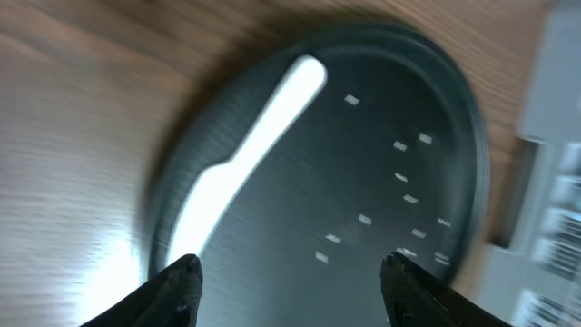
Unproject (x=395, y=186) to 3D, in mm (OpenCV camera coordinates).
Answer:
(101, 22, 290)

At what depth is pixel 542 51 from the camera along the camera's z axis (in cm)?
35.7

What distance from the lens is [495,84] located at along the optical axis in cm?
33.8

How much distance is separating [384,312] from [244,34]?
318mm

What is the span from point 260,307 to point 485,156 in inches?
12.17

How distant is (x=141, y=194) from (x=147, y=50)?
0.09 m

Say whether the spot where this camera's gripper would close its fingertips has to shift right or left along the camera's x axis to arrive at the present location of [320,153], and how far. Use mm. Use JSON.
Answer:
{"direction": "right", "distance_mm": 23}

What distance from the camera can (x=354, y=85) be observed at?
239 millimetres

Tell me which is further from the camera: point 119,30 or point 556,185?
point 556,185

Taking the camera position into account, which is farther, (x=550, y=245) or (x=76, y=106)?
(x=550, y=245)

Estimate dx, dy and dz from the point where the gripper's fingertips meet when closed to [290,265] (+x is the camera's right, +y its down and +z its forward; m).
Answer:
(-0.001, 0.053, 0.156)

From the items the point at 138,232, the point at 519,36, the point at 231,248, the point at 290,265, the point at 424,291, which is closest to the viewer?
the point at 424,291

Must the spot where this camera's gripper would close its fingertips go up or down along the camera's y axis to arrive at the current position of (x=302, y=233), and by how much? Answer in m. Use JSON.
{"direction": "down", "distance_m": 0.025}

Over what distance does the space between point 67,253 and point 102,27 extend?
0.13 meters

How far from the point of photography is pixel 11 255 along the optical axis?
0.531 feet

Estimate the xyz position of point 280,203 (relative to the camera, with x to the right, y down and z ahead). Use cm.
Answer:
(-1.0, 3.1, 23.2)

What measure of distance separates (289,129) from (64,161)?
0.14 meters

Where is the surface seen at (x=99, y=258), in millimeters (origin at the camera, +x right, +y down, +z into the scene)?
(-121, 59, 183)

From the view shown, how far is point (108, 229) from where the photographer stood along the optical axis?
0.18 m

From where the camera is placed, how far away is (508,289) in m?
0.39

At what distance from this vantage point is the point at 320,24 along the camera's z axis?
0.713 feet

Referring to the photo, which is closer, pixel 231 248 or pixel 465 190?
pixel 231 248

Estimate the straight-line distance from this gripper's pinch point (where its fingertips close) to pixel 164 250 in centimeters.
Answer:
13.0

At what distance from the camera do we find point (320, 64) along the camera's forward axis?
0.22 meters

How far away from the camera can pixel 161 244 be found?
19.1cm

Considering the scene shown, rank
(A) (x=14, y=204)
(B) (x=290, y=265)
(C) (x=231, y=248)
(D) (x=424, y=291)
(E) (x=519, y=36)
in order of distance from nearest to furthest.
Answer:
(D) (x=424, y=291) < (A) (x=14, y=204) < (C) (x=231, y=248) < (B) (x=290, y=265) < (E) (x=519, y=36)

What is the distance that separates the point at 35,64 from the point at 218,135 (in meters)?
0.10
